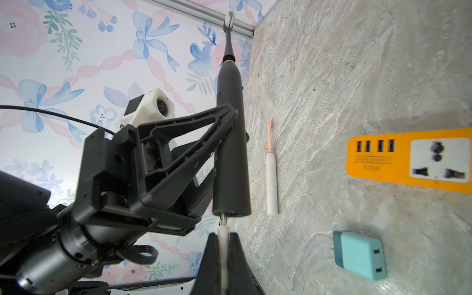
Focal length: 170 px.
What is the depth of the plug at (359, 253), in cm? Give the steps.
Actual size ≈ 4.3 cm
Edge pixels: (354, 273), (365, 236)
Size in the image = sqrt((365 - 354)^2 + (273 - 236)^2) = 39 px
Distance = focal length * actual size / size in the image = 170 * 4.3 / 39 = 18.7 cm
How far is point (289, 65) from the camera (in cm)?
39.7
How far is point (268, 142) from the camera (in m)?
0.452
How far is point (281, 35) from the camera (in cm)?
44.7
